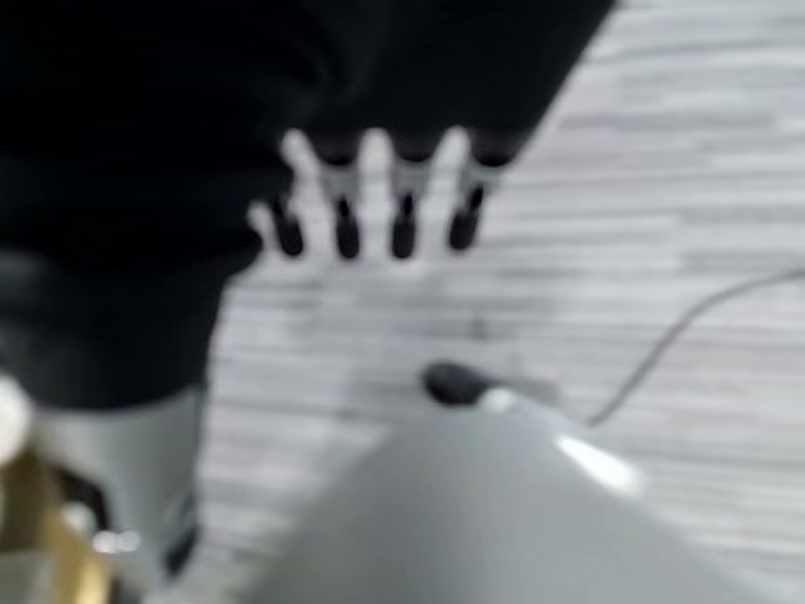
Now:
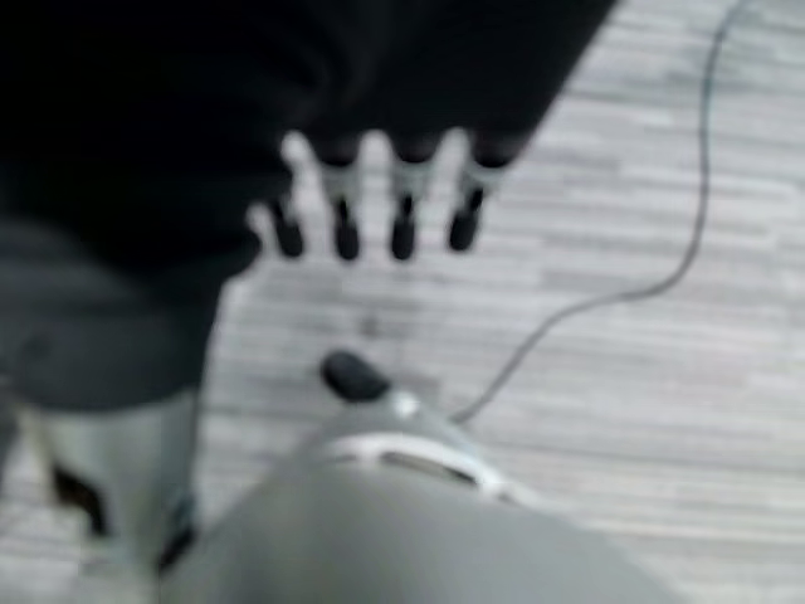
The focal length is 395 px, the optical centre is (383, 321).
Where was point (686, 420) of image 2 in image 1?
out of view
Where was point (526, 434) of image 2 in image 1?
[670, 440]
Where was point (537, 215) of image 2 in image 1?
[671, 191]
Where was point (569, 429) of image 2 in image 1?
[726, 435]
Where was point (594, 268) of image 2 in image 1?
[750, 245]
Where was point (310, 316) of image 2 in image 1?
[422, 321]
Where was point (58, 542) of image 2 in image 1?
[228, 522]
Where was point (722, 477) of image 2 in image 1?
out of view
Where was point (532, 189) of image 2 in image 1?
[662, 162]
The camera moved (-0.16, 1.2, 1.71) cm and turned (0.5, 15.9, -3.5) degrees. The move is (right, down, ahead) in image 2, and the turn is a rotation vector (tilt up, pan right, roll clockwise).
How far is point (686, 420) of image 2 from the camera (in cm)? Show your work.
Same point in image 1: out of view, so can't triangulate
Depth by eye ≈ 57.0 cm
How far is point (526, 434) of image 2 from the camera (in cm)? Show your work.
Same point in image 1: (670, 440)
Lens distortion: small
Corrected for the turn = (670, 440) rotated by (-0.5, -15.9, 3.5) degrees = (522, 439)
Parallax in y = 439 − 434 = 5 px, too small to triangulate
Depth by eye ≈ 56.6 cm
